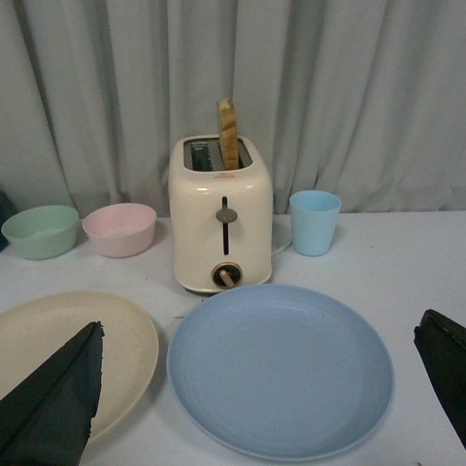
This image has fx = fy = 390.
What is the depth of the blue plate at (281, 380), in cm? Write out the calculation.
True span: about 21.8 cm
Edges: (182, 323), (379, 422)
Apparent span = sqrt((379 - 182)^2 + (422 - 323)^2) = 220 px
Distance from the camera = focal length * true span / apparent span = 390 * 21.8 / 220 = 38.6 cm
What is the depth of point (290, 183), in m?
0.681
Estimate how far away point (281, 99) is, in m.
0.592
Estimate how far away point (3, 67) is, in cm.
56.2
